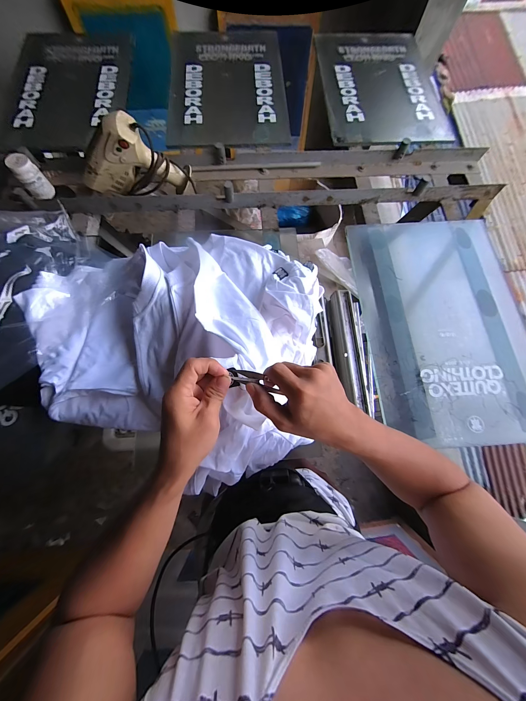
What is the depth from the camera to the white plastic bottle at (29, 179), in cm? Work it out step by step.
Opposite edges: (10, 153), (49, 200)
True size across the line of sight ≈ 17.1 cm
Size in pixels = √((49 − 10)² + (200 − 153)²) = 61 px
Focal length ≈ 250 px
Depth = focal length × true size ÷ size in pixels = 250 × 17.1 ÷ 61 = 70.1 cm
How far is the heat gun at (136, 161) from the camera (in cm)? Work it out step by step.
Opposite edges: (84, 170), (191, 170)
True size across the line of sight ≈ 28.4 cm
Size in pixels = 191 − 84 = 107 px
Depth = focal length × true size ÷ size in pixels = 250 × 28.4 ÷ 107 = 66.4 cm
